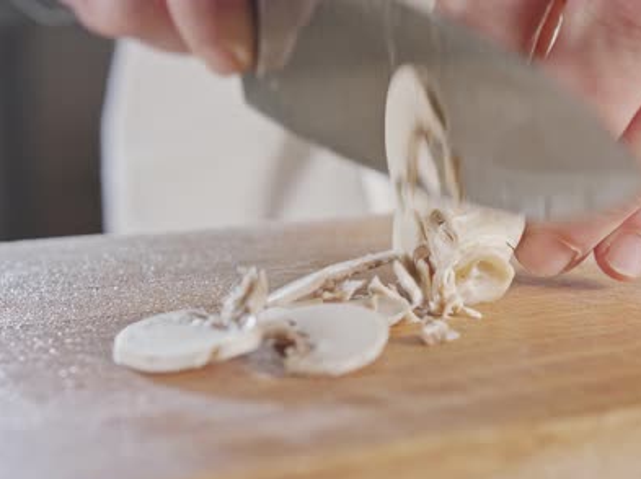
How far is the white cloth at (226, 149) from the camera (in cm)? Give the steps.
Edges: (102, 180), (387, 180)
Physical size ≈ 15.4 cm
Apparent size = 387 − 102 = 285 px
Focal length ≈ 1700 px
Distance = focal length × physical size ÷ apparent size = 1700 × 15.4 ÷ 285 = 91.9 cm
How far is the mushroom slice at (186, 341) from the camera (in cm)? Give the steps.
Edges: (111, 353), (258, 327)
Physical size ≈ 3.6 cm
Apparent size = √((258 − 111)² + (353 − 327)²) = 149 px
Distance = focal length × physical size ÷ apparent size = 1700 × 3.6 ÷ 149 = 41.1 cm
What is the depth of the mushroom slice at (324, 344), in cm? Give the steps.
Edges: (264, 334), (389, 334)
Physical size ≈ 3.1 cm
Apparent size = 389 − 264 = 125 px
Distance = focal length × physical size ÷ apparent size = 1700 × 3.1 ÷ 125 = 42.2 cm
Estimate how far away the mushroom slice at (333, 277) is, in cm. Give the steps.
Edges: (266, 304), (393, 250)
Physical size ≈ 3.8 cm
Apparent size = √((393 − 266)² + (304 − 250)²) = 138 px
Distance = focal length × physical size ÷ apparent size = 1700 × 3.8 ÷ 138 = 46.8 cm
